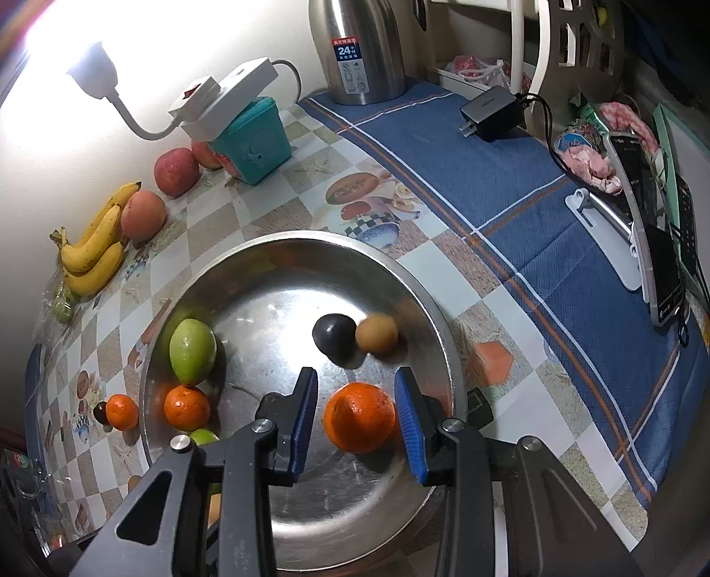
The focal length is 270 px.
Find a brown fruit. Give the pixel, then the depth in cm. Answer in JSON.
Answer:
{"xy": [377, 333], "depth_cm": 16.1}

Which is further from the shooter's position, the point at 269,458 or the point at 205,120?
the point at 205,120

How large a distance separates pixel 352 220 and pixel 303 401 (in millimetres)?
169

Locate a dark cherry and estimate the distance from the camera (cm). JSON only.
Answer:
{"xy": [335, 335], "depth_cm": 16.5}

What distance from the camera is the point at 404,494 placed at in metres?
0.123

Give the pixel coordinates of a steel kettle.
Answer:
(360, 49)

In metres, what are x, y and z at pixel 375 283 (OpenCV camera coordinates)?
(0.014, -0.014, 0.174)

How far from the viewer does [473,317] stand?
171 mm

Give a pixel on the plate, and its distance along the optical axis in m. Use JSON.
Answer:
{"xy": [284, 266], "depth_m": 0.202}

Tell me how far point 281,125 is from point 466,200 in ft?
0.718

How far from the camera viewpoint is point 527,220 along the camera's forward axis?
194 millimetres

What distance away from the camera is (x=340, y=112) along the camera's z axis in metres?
0.329

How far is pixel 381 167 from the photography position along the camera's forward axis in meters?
0.247

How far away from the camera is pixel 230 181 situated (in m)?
0.303

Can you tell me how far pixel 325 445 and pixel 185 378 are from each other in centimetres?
10.9

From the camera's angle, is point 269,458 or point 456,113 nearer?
point 269,458

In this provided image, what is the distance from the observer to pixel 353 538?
11.5 centimetres

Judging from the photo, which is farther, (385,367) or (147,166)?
(147,166)

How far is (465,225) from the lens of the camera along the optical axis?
20.3 centimetres

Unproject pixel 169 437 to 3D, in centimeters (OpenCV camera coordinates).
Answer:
(-14.8, 10.6, 16.2)

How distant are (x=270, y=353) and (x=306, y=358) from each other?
30mm

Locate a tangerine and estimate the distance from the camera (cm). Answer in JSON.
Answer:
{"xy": [360, 417], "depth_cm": 12.7}
